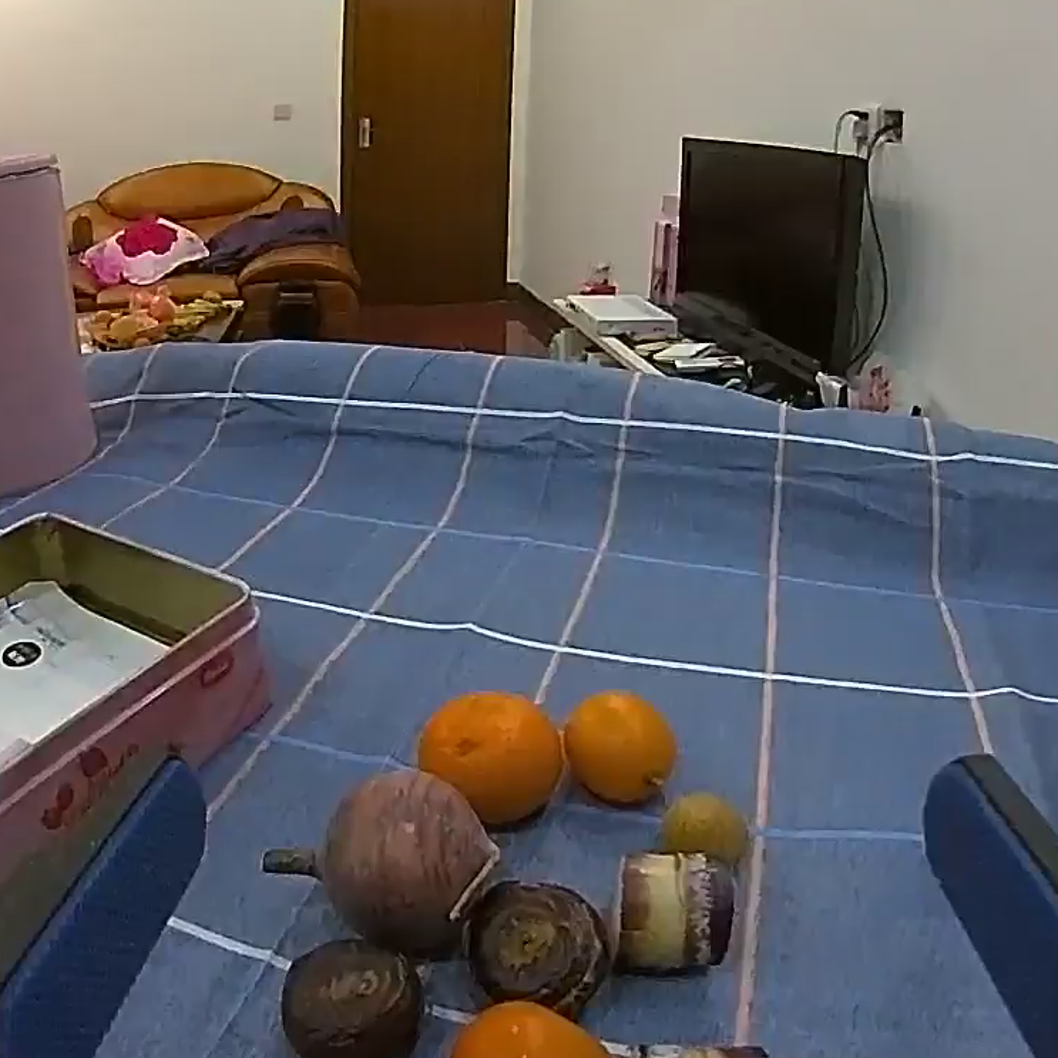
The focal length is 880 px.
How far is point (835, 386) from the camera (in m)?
1.53
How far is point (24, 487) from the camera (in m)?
0.49
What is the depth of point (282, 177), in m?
4.00
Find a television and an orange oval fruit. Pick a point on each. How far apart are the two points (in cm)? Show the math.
Television: pixel (768, 218), depth ≈ 180.4 cm
Orange oval fruit: pixel (491, 745), depth ≈ 26.3 cm
Offset across the image ≈ 85.0 cm
Depth offset = 180.4 - 26.3 = 154.1 cm
Distance = √(offset across the image² + depth offset²) = √(85.0² + 154.1²) = 176.0 cm
